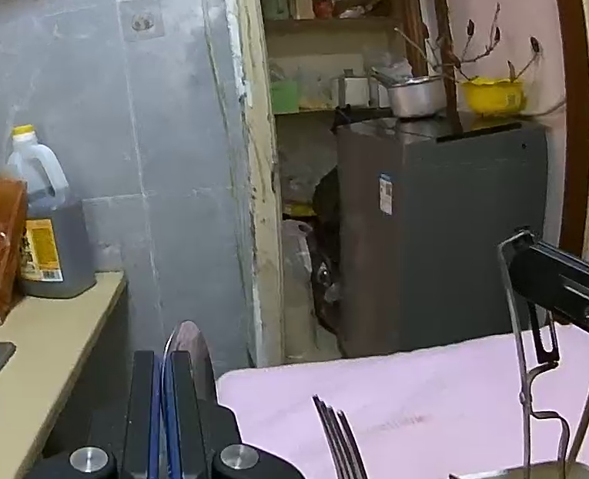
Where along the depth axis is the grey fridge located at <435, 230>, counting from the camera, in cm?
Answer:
Around 118.0cm
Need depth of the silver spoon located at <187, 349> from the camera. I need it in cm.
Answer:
Around 12.3cm
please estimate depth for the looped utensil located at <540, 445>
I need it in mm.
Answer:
Around 339mm
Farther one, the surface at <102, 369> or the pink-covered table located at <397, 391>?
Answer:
The surface at <102, 369>
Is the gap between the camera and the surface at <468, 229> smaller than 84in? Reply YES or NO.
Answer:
YES
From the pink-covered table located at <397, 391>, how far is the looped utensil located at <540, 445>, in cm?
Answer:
Around 14.6cm
